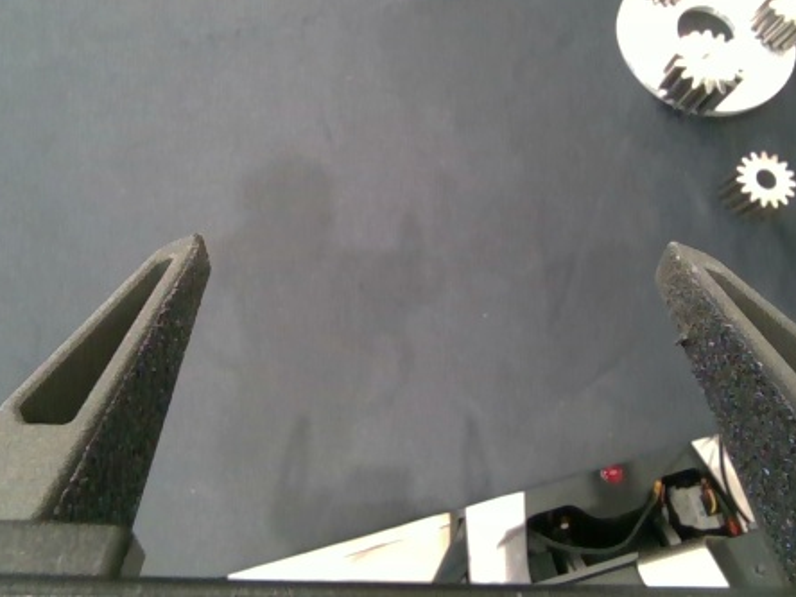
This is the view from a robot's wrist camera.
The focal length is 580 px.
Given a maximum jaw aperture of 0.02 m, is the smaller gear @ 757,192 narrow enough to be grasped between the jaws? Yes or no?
No
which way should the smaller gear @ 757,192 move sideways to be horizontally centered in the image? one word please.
Left
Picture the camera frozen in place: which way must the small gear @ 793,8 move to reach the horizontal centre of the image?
Left
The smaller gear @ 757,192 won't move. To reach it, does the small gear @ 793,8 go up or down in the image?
Down
